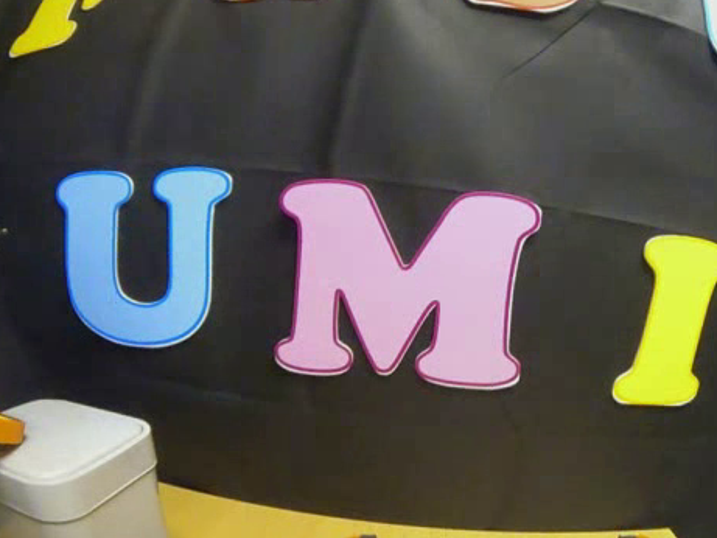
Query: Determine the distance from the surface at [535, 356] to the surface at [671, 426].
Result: 337 mm or so.
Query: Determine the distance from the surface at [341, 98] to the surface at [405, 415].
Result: 601 mm or so.
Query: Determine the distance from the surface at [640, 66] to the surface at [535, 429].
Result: 787 mm or so.
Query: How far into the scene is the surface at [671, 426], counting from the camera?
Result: That's 762 mm.
